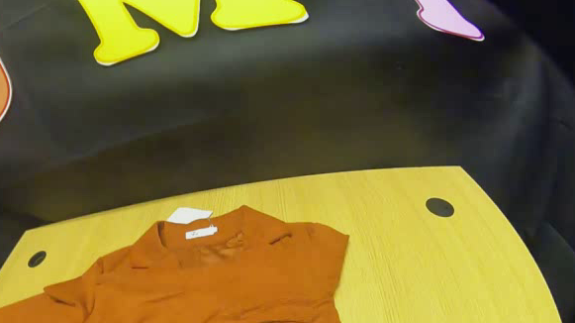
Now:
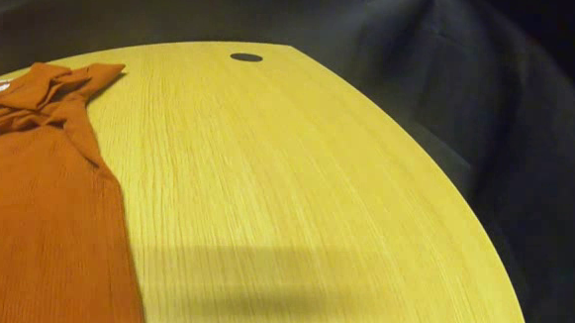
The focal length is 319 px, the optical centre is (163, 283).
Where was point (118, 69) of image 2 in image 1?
[343, 240]
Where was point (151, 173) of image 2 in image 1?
out of view
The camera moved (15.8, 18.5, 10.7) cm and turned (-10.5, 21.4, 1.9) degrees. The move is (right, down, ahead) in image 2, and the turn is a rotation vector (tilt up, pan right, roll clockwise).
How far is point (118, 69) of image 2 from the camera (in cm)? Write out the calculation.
Same point in image 1: (343, 240)
Lens distortion: too large to triangulate
Depth ≈ 34.7 cm
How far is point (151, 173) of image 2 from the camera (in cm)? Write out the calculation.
Same point in image 1: out of view, so can't triangulate
Depth ≈ 23.9 cm
